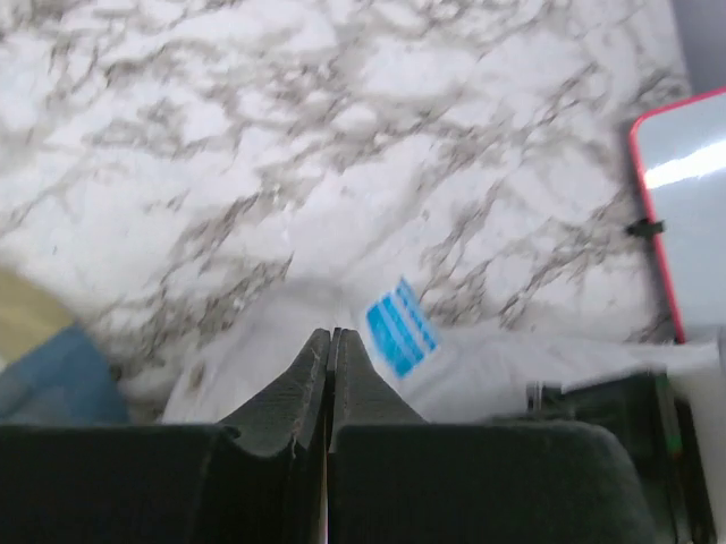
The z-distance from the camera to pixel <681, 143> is 53.4 centimetres.
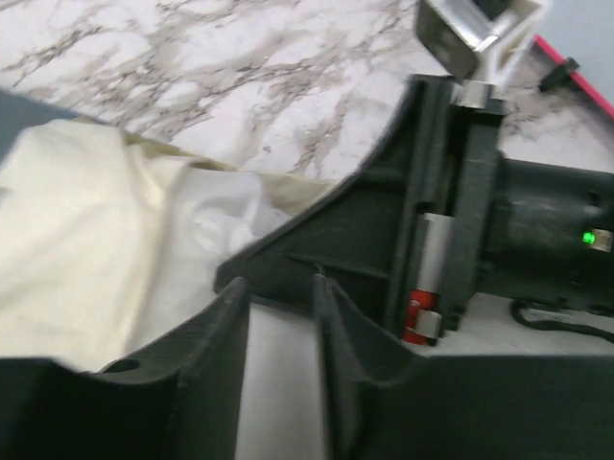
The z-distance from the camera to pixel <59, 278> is 22.1 centimetres.
